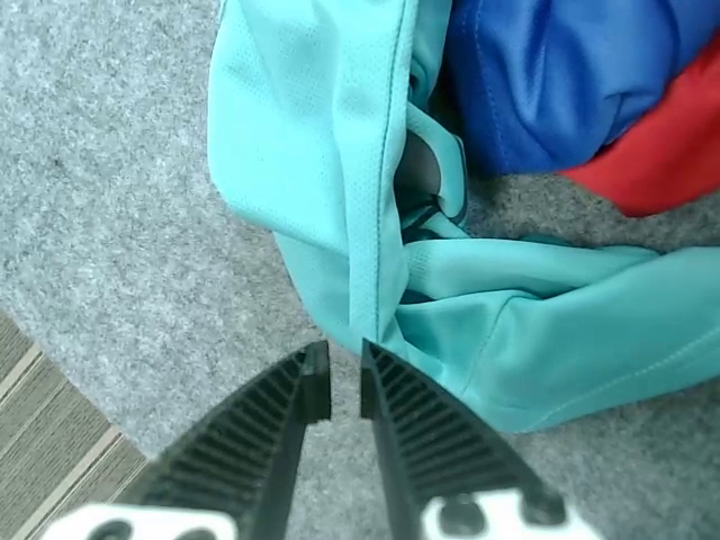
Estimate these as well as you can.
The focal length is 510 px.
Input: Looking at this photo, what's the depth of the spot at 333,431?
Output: Depth: 22.6 centimeters.
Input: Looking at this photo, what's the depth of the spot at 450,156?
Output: Depth: 16.4 centimeters.
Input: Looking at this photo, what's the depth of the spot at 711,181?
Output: Depth: 17.1 centimeters.
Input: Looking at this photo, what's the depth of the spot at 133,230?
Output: Depth: 24.0 centimeters.
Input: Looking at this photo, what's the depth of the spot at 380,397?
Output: Depth: 10.4 centimeters.
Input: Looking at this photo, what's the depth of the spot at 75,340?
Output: Depth: 24.6 centimeters.
